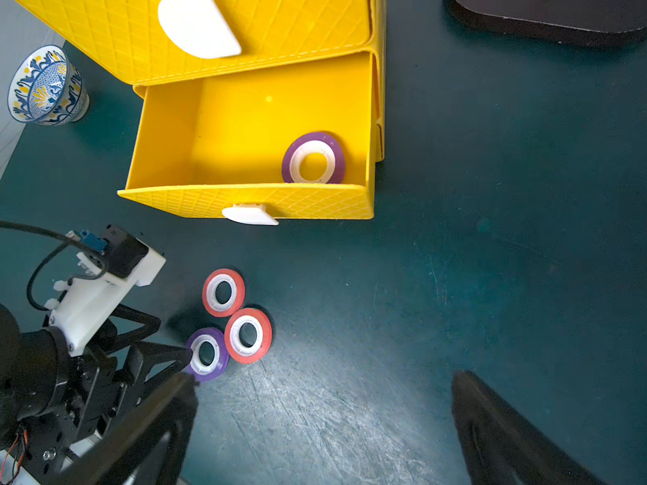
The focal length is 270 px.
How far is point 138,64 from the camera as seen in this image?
179 millimetres

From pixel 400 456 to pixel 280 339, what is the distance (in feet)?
0.495

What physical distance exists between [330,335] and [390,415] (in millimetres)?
88

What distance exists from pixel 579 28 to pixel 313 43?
0.291 m

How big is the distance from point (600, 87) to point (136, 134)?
1.892 ft

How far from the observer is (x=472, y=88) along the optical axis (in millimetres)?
302

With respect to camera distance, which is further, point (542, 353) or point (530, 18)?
point (530, 18)

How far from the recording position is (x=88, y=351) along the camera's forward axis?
22.1 cm

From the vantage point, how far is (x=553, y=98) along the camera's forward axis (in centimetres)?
28.1

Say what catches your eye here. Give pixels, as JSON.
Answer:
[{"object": "open yellow drawer", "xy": [172, 138]}]

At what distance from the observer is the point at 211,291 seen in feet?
1.060

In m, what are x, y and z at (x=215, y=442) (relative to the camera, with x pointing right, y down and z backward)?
(-0.116, 0.201, -0.292)

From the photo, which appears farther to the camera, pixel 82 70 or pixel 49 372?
pixel 82 70

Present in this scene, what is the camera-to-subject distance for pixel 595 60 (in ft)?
0.915

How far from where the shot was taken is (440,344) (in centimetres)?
26.4

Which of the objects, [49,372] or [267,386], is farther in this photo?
[267,386]

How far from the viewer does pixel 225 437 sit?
29.1 centimetres

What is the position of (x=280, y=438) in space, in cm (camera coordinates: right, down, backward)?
(-4.5, 18.6, -27.9)
